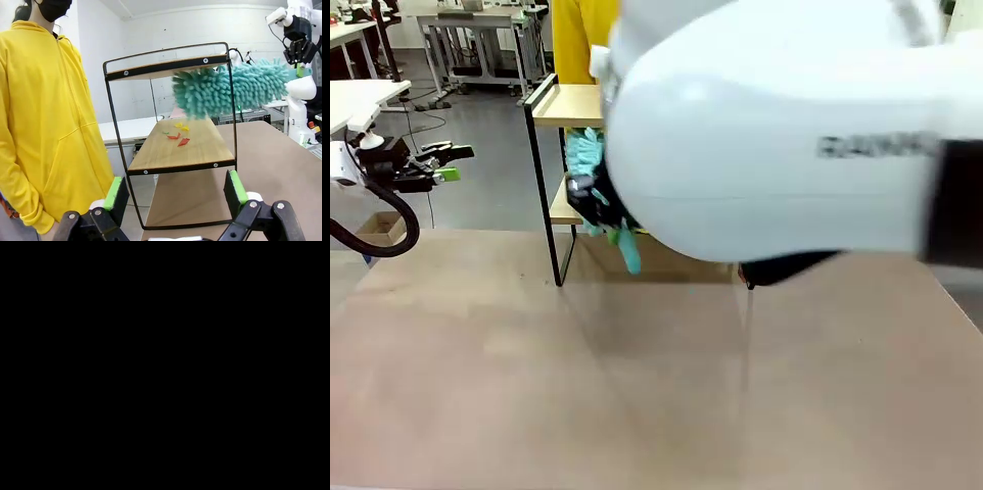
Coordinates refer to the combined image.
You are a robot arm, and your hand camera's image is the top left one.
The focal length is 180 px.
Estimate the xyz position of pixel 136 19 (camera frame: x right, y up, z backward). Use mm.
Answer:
(-514, 2184, -3378)

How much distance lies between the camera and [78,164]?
0.48 metres

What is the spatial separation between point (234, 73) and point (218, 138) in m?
0.15

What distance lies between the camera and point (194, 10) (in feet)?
10.74

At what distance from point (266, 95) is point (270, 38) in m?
4.08

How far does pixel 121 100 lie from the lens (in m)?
2.92

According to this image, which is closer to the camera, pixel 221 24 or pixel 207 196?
pixel 207 196

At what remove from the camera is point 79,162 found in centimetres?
48.6

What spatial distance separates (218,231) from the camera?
1.062ft

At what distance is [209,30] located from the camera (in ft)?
10.99

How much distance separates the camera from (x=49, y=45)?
429 millimetres

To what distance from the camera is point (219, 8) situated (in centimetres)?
322.3

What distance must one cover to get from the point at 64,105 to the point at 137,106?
10.846 feet

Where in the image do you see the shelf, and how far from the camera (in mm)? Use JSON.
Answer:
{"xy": [171, 156], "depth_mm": 361}

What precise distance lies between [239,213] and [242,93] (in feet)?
1.02

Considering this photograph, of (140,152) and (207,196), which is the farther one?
(207,196)

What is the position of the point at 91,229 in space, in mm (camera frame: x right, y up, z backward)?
(-41, -63, -89)

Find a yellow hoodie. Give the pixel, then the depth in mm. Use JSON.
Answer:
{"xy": [45, 111], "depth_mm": 401}

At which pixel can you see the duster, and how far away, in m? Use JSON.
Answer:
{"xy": [252, 85], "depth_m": 0.340}

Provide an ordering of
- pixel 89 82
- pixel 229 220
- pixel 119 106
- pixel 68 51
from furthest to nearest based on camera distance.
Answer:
pixel 119 106, pixel 89 82, pixel 68 51, pixel 229 220
